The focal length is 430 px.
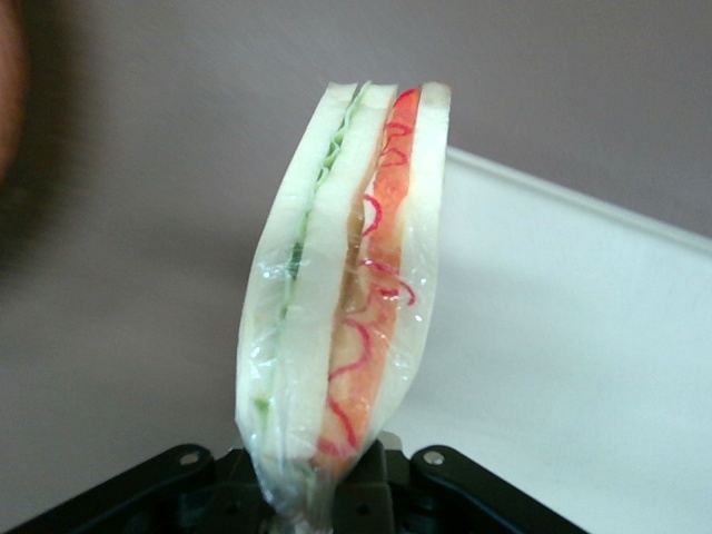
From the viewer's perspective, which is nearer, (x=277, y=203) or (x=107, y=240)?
(x=277, y=203)

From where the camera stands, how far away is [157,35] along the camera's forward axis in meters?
0.218

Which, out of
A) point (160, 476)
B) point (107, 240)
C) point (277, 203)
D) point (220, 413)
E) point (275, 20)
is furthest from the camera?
point (220, 413)

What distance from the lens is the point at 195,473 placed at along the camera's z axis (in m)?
0.104

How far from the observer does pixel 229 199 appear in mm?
239

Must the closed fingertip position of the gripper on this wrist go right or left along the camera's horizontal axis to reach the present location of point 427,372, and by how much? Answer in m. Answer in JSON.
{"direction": "right", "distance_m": 0.055}

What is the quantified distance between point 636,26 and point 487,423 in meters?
0.242

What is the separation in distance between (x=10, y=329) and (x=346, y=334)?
0.244 m

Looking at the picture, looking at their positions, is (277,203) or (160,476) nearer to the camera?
(160,476)

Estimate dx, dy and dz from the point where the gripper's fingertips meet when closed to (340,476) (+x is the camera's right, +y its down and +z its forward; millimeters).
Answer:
(8, -4, -61)

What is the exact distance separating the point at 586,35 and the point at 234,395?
28.6cm

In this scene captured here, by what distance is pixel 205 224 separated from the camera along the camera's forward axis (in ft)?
0.794

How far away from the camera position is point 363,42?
0.224 m

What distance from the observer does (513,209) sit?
24.6cm

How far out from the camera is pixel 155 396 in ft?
0.871

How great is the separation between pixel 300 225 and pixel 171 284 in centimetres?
15.5

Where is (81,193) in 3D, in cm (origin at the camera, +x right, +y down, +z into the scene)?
(-15.1, -4.3, 23.3)

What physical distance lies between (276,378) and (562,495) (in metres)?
0.277

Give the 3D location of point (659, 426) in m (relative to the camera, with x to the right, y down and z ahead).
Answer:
(0.199, 0.102, 0.284)

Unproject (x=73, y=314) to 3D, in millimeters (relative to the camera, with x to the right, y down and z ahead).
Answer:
(-167, 24, 251)

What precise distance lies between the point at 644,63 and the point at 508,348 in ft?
0.572

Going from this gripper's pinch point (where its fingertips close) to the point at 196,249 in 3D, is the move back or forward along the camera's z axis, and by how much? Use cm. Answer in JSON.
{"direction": "forward", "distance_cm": 8.2}

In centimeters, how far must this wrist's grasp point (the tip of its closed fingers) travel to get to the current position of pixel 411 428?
13.2

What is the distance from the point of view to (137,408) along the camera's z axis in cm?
26.7

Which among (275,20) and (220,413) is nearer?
(275,20)

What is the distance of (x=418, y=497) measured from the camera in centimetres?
10.6

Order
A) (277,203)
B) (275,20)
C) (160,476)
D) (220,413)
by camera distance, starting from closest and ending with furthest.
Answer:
1. (160,476)
2. (277,203)
3. (275,20)
4. (220,413)
